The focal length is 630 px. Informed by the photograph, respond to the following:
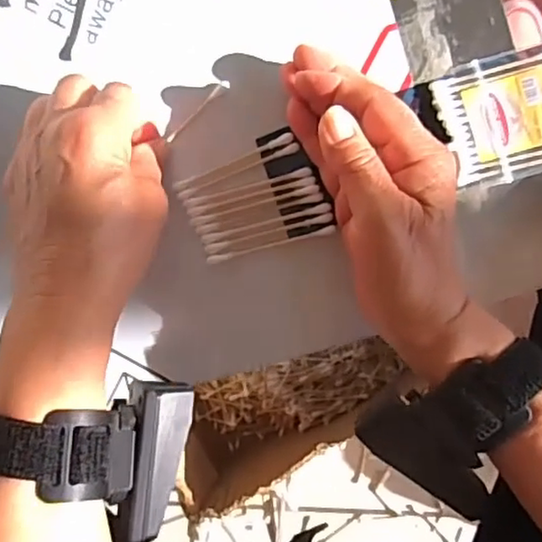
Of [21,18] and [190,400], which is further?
[21,18]

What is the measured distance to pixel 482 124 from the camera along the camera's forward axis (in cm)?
33.1

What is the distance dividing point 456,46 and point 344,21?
0.203 feet

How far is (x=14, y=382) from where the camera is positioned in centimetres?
26.3

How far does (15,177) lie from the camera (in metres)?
0.294

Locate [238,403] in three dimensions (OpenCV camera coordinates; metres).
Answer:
(-0.041, 0.166, 0.800)

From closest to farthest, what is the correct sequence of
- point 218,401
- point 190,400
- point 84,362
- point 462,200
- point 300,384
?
1. point 84,362
2. point 190,400
3. point 462,200
4. point 300,384
5. point 218,401

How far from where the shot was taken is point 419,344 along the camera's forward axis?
289 mm

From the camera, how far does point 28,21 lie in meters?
0.342

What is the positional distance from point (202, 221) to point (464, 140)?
5.88 inches

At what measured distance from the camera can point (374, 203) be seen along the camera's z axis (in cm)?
27.1

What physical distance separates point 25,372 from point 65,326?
24 mm

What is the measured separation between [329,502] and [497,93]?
64.3cm

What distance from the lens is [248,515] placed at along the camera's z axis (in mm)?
844

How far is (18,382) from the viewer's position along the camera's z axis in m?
0.261

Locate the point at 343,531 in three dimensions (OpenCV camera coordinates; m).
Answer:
(0.095, 0.339, 0.840)

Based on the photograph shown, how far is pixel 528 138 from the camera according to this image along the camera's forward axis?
1.076 ft

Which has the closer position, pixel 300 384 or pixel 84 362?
pixel 84 362

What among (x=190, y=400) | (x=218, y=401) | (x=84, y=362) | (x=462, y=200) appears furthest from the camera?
(x=218, y=401)

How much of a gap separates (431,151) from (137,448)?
0.190 meters

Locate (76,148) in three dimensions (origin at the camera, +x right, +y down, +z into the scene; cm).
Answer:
(-8.5, -5.4, 27.2)

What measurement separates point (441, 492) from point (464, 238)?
0.437ft

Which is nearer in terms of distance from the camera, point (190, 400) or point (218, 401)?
point (190, 400)
